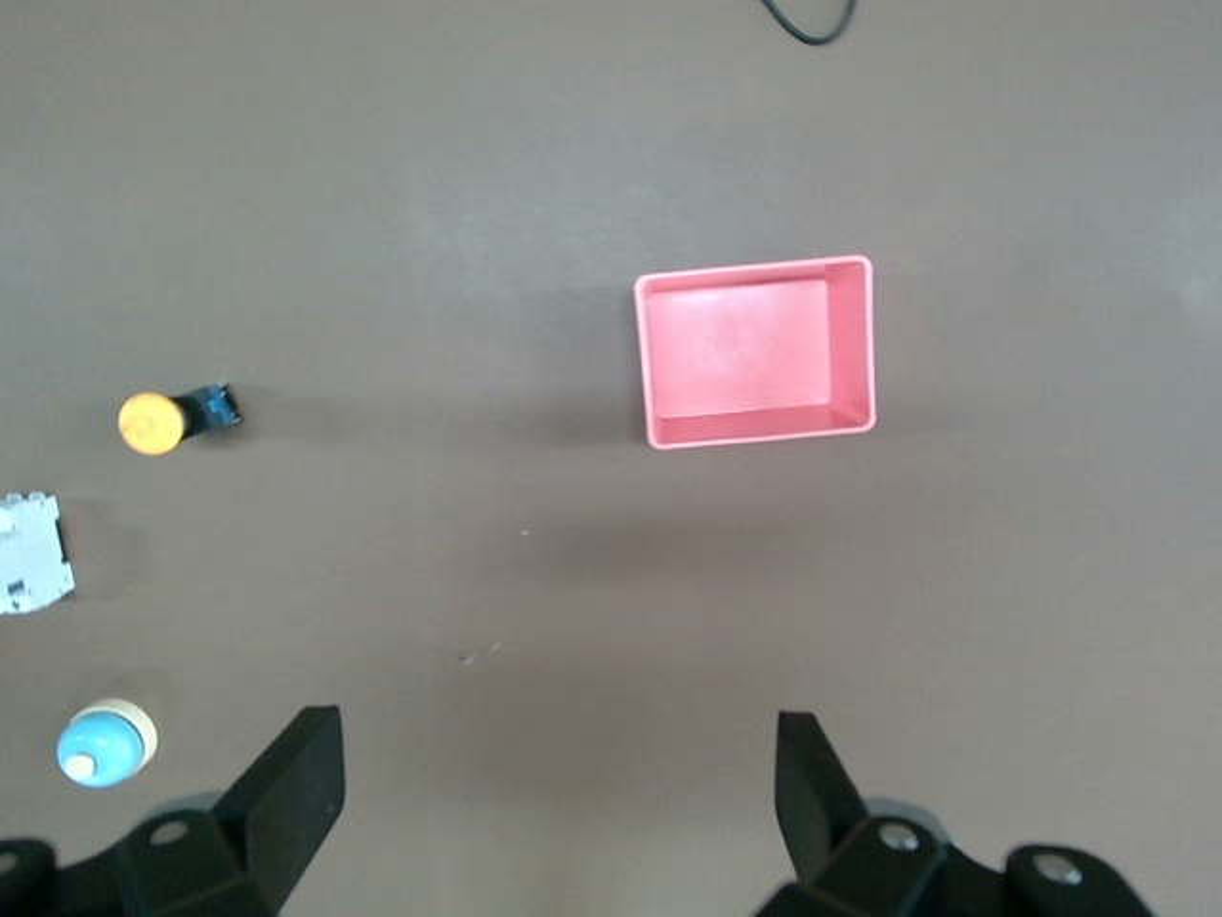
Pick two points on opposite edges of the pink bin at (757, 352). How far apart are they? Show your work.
True size ≈ 15.3 cm
Edges: (643, 362), (871, 342)
Apparent size = √((871 - 643)² + (362 - 342)²) = 229 px
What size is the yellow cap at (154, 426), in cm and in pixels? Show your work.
True size ≈ 3.9 cm
Edges: (128, 400), (174, 446)
Apparent size = √((174 - 128)² + (446 - 400)²) = 65 px
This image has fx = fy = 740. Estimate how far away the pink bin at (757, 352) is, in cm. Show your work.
Distance from the camera = focal length · true size / apparent size = 740 · 15.3 / 229 = 49.4 cm
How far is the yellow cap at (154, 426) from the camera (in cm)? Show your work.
Distance from the camera = focal length · true size / apparent size = 740 · 3.9 / 65 = 44.4 cm
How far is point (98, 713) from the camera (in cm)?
56.4
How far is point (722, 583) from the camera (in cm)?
55.9
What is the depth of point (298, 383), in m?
0.53
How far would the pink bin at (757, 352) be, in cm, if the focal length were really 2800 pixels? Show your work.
Distance from the camera = focal length · true size / apparent size = 2800 · 15.3 / 229 = 187.1 cm
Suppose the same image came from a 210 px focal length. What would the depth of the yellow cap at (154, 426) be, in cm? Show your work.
Distance from the camera = focal length · true size / apparent size = 210 · 3.9 / 65 = 12.6 cm
